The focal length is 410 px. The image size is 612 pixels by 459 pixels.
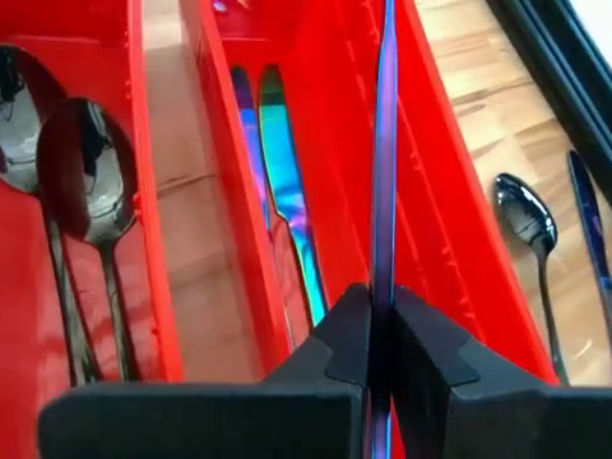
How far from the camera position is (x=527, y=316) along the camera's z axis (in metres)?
0.155

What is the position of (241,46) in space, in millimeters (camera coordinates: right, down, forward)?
(-42, -120, 273)

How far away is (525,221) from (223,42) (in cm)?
24.4

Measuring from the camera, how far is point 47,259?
203mm

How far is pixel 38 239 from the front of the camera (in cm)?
20.5

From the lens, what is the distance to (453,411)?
0.051 m

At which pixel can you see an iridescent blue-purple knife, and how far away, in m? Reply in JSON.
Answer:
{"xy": [384, 140], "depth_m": 0.093}

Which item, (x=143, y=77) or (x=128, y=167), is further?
(x=128, y=167)

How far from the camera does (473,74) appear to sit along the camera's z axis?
1.101 feet

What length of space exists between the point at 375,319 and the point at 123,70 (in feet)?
0.710

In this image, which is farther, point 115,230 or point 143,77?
point 115,230

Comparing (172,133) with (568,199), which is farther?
(568,199)

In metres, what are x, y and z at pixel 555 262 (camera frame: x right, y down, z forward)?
(0.188, 0.024, 0.300)

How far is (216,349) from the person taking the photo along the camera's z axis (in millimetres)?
214

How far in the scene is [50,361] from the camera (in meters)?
0.191

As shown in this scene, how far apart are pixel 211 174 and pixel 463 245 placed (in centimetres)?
14.5

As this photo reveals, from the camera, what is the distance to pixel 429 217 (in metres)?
0.189

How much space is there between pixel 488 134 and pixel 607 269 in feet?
0.468
